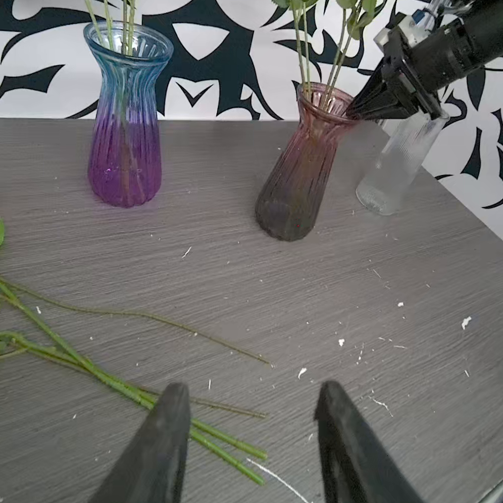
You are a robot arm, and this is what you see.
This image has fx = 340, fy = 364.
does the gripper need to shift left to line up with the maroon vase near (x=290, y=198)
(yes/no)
No
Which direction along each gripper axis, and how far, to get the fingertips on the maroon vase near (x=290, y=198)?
6.5 cm right / 12.8 cm down / 40.7 cm forward
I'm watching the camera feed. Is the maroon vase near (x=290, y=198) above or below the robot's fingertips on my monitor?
Above
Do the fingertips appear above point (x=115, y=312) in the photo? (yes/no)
No
